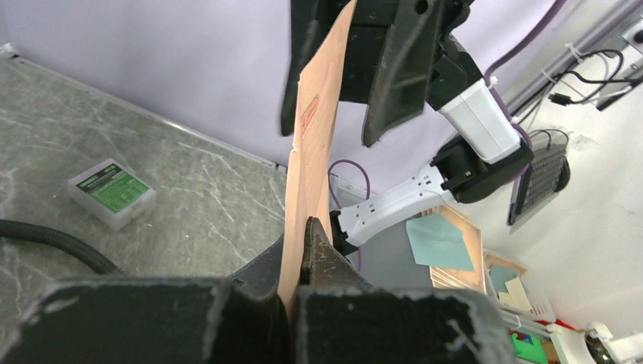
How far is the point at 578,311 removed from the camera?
5.827 feet

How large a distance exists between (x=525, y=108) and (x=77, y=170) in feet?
2.931

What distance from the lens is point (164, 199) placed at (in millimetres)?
636

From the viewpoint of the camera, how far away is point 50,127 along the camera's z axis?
0.615 m

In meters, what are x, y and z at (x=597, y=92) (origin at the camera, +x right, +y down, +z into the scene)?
(0.449, -0.149, 0.526)

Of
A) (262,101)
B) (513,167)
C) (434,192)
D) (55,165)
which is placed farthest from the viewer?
(262,101)

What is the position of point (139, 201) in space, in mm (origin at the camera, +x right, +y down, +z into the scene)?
(-315, 30, 565)

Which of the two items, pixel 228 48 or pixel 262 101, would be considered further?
pixel 262 101

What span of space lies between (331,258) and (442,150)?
48.7 cm

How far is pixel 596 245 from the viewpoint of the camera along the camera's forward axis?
1.433 metres

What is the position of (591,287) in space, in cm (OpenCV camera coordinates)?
(138.3, 53.1, 165.6)

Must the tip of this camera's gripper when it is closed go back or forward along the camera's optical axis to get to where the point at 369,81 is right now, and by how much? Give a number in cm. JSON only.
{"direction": "forward", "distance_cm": 7.6}

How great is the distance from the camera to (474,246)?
3.298ft

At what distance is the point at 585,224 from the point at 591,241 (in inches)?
5.95

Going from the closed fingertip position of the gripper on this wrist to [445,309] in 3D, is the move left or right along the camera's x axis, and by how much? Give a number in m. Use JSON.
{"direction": "right", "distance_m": 0.019}

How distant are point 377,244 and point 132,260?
544 millimetres

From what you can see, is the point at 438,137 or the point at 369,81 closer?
the point at 369,81

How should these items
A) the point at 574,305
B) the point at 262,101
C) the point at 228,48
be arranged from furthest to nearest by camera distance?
the point at 574,305 > the point at 262,101 > the point at 228,48

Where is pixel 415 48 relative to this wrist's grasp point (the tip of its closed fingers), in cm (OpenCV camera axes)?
(5.9, -9.4, 3.4)

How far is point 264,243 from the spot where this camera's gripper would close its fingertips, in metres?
0.554

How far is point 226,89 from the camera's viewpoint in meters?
0.746

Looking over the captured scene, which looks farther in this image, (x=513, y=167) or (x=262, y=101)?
(x=262, y=101)

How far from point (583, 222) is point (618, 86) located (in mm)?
1069

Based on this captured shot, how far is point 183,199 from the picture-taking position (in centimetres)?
65.6

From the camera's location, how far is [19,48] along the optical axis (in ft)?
2.332

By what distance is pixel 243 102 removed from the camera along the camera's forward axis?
769mm

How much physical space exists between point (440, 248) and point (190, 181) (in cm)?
69.0
